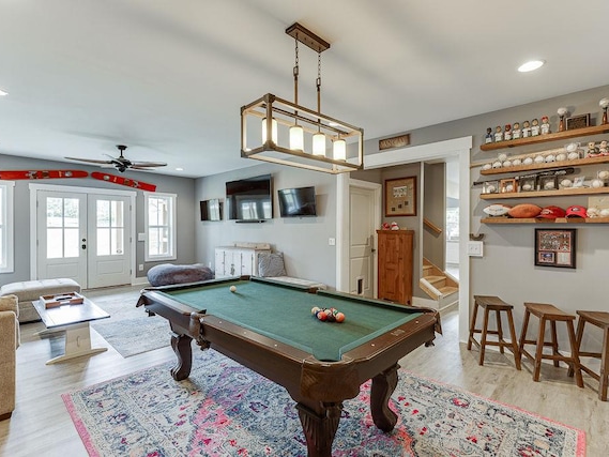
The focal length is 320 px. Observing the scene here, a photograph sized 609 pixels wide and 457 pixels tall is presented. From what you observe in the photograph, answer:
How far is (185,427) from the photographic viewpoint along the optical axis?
2084mm

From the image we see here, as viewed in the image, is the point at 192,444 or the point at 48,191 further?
the point at 48,191

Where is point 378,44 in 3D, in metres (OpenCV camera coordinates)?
(0.50, -1.26, 2.17)

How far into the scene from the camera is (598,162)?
2.83 metres

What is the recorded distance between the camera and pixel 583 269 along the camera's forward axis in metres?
2.96

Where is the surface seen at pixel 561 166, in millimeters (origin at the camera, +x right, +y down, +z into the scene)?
(2360, -571, 3005)

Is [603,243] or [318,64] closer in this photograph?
[318,64]

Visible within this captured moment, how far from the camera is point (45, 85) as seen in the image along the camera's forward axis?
2.71 meters

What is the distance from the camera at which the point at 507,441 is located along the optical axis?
2013 millimetres

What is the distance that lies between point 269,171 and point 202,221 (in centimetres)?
275

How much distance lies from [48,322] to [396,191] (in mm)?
5103

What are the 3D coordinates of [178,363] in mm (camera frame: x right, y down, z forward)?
(-1160, 1235, 2841)

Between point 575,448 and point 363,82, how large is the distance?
2.91 meters

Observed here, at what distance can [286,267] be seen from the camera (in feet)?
18.8

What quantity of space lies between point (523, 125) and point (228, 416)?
374 cm

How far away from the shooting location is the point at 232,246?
685cm

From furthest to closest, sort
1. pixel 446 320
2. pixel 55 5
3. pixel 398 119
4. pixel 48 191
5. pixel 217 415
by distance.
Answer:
1. pixel 48 191
2. pixel 446 320
3. pixel 398 119
4. pixel 217 415
5. pixel 55 5

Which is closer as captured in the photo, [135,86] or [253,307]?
[253,307]

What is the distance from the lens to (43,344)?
11.3ft

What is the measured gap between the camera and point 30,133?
4.13 m

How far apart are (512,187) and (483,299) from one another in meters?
1.17

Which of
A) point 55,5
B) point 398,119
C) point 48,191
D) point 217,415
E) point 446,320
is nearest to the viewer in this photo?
point 55,5

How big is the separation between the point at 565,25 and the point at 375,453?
2856 millimetres
